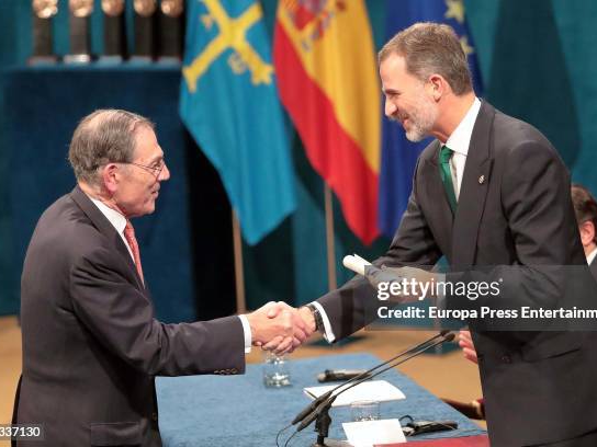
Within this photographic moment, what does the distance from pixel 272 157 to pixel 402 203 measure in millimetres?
1109

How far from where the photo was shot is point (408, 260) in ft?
19.9

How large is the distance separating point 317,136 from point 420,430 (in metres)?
8.20

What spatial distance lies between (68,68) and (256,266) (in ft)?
10.7

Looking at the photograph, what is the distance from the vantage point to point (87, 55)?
14505mm

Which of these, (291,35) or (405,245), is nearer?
(405,245)

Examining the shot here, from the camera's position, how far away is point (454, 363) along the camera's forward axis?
13.2 meters

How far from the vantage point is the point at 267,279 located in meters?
16.8

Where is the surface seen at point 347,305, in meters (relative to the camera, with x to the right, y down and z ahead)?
(0.16, 0.27, 6.47)

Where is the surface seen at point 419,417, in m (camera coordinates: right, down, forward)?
(0.39, 0.62, 6.17)

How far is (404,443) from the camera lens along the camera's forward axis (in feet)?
18.0

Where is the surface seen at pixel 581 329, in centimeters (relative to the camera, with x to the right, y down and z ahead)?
(71, 27, 488)

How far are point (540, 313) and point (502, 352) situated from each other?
206 millimetres

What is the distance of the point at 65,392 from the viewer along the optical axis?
5185 mm

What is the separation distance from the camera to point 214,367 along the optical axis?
5.40m

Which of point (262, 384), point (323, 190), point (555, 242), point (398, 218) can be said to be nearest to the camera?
point (555, 242)

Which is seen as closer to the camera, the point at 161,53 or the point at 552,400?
the point at 552,400

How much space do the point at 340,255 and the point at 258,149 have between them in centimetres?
230

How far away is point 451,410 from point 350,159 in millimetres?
7541

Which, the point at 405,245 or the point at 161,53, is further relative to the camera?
the point at 161,53

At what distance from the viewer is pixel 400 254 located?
6101 mm

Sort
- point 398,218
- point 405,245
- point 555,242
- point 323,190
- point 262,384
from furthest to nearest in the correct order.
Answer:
point 323,190
point 398,218
point 262,384
point 405,245
point 555,242

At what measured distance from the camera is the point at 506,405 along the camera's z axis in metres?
4.89
